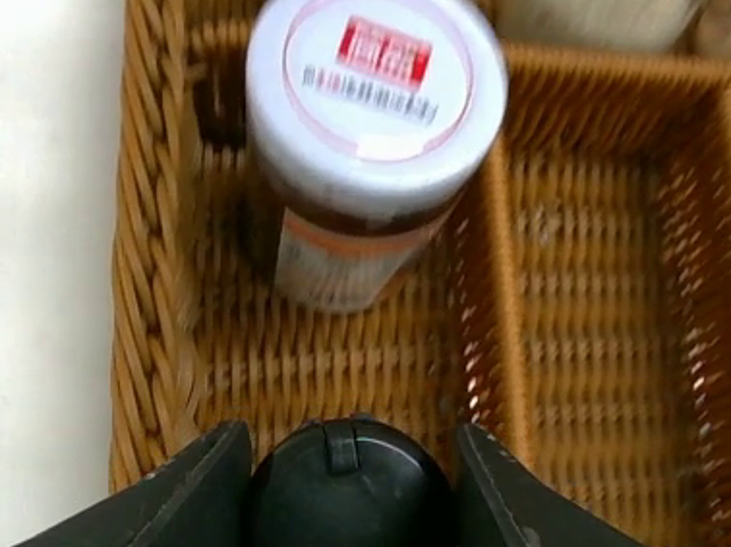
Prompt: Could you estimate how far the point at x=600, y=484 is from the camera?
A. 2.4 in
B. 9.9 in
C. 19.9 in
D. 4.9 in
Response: B

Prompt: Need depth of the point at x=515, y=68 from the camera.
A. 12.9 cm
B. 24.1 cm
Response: B

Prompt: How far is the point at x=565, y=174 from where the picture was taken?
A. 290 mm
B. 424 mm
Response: A

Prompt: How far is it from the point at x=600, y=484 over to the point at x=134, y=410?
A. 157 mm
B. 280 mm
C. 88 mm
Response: A

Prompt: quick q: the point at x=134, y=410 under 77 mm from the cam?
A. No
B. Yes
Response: A

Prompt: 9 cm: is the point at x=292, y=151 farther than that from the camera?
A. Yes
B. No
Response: A

